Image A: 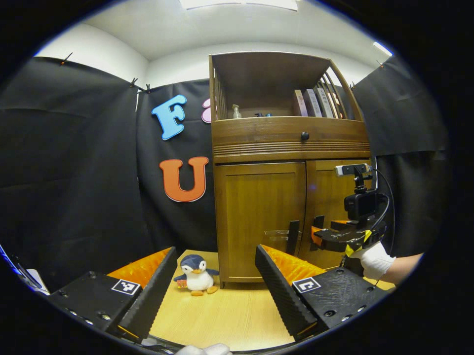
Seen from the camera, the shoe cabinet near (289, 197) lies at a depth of 443 mm.
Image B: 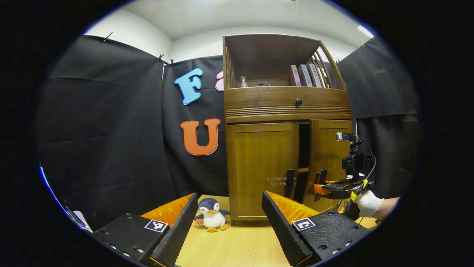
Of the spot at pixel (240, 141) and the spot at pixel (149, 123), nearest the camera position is the spot at pixel (240, 141).
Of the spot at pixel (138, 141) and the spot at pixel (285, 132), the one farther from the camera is the spot at pixel (138, 141).
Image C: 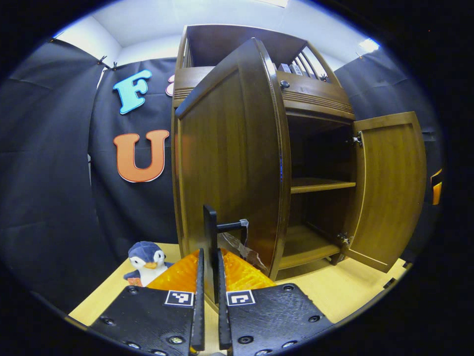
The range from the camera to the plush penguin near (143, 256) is 294 mm.
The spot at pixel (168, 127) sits 707 mm from the camera.
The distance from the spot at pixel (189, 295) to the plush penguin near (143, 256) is 342 mm.
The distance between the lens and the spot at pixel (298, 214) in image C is 735 mm.
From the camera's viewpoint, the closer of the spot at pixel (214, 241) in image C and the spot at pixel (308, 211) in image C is the spot at pixel (214, 241) in image C.
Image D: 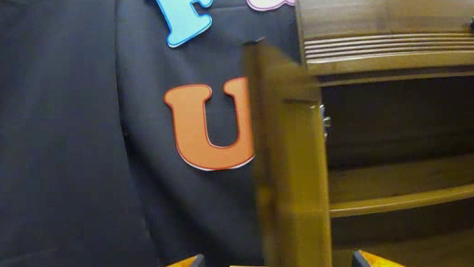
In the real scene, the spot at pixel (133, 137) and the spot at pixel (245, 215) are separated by 447 mm, point to point.
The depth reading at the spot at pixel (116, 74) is 867 mm.
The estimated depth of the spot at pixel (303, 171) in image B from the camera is 440 mm.
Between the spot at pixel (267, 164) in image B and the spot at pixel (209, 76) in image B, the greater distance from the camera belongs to the spot at pixel (209, 76) in image B.
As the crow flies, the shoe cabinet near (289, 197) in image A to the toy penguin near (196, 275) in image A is 466 mm.
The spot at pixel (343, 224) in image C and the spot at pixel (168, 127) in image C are 904 mm apart.
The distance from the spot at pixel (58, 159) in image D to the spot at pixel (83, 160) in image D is 79 mm.
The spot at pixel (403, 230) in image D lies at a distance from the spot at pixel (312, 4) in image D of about 693 mm.
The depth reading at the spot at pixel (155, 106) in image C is 677 mm.
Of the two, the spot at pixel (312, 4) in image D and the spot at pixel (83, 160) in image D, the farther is the spot at pixel (83, 160) in image D.
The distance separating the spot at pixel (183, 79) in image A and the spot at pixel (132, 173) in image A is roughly 834 mm.
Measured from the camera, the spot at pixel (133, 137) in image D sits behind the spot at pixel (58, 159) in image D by 267 mm.
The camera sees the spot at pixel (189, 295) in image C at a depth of 59 mm.
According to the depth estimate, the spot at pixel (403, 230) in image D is 670 mm from the camera.
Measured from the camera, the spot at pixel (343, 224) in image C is 448 mm away.
